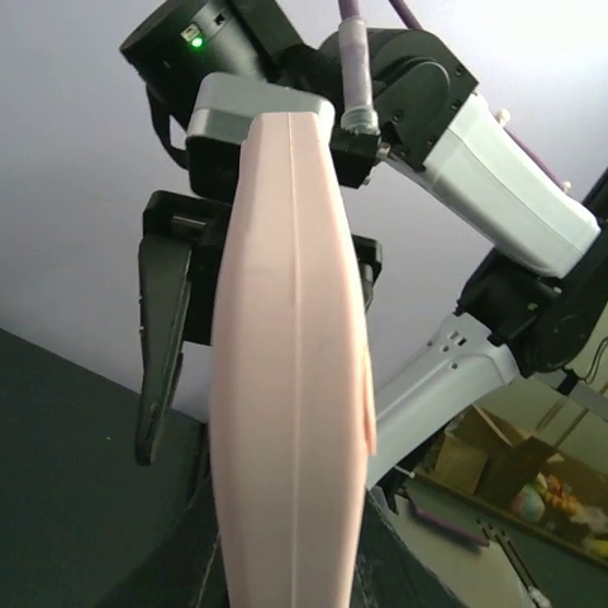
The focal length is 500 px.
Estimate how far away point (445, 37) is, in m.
0.593
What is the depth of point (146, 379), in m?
0.171
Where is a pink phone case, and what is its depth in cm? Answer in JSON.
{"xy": [293, 423], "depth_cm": 5.2}
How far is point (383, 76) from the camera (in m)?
0.249
